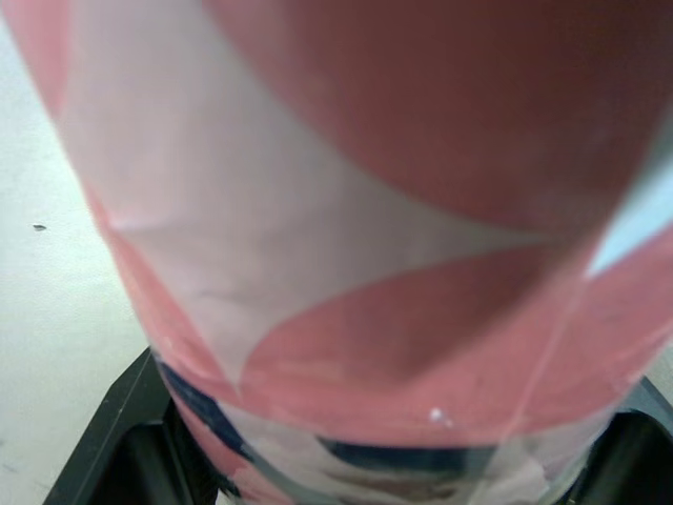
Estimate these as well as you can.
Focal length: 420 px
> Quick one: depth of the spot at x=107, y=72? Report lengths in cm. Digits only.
8.7
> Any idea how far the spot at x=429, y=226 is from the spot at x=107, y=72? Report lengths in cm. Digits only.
7.4
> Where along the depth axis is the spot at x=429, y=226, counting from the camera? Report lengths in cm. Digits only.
7.2
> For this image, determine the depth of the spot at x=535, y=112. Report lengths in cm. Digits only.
7.4
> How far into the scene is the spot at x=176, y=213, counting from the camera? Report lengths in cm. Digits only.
8.3
